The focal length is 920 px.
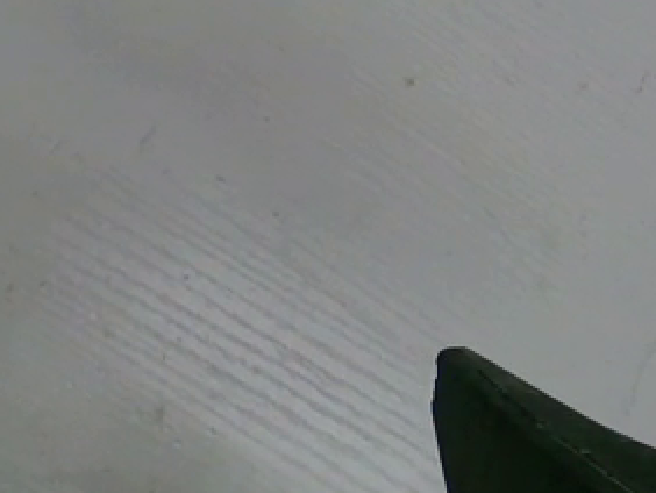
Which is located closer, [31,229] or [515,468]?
[515,468]

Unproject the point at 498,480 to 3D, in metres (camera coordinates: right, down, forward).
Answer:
(0.021, 0.030, 0.120)

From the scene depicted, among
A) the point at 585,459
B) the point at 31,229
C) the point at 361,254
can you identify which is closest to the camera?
the point at 585,459

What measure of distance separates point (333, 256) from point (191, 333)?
45 mm

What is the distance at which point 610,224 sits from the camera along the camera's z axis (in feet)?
0.915

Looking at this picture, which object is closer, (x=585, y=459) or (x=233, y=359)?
(x=585, y=459)

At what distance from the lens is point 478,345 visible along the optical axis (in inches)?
10.19

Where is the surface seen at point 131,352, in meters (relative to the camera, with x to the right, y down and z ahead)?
(-0.051, 0.027, 0.232)

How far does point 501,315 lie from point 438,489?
51mm

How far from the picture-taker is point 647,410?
0.881ft

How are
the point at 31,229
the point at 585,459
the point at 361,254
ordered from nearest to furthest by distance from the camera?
1. the point at 585,459
2. the point at 31,229
3. the point at 361,254

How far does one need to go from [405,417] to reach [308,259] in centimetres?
4.9

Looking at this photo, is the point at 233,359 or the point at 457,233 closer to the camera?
the point at 233,359

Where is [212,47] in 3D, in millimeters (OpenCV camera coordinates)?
(-33, -56, 257)

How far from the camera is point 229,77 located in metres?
0.257

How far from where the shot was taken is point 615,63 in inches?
11.51

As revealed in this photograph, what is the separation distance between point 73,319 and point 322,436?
0.071 meters

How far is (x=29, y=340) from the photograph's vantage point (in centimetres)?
22.5

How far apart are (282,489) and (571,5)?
0.557ft

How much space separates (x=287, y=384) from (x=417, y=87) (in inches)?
3.73

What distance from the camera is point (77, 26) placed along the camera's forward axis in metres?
0.248

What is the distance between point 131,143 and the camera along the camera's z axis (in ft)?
0.802

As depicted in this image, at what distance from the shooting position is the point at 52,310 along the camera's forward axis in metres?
0.229
